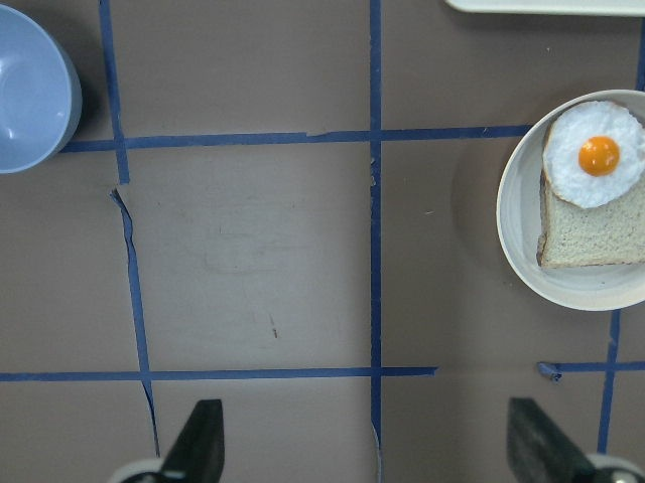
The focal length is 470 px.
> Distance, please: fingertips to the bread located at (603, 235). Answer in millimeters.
375 mm
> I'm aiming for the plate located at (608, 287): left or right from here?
Right
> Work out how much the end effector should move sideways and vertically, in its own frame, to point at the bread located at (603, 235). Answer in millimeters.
247 mm right, then 35 mm up
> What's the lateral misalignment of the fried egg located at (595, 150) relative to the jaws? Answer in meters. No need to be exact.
0.22 m right
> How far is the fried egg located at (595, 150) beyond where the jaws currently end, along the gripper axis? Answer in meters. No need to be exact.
0.26 m
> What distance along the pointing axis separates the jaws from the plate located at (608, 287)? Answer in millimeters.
295 mm
